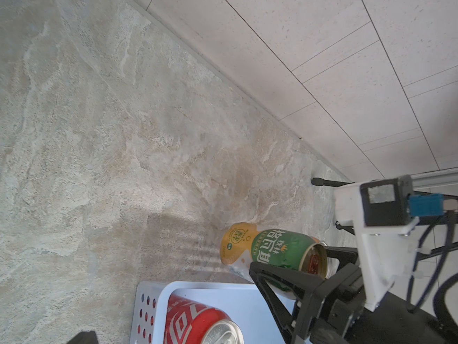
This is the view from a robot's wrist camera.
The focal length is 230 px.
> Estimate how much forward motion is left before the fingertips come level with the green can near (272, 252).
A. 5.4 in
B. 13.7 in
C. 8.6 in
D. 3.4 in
A
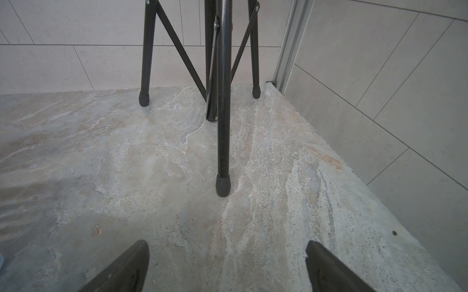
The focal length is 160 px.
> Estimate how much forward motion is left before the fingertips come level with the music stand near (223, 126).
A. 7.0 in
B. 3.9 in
B
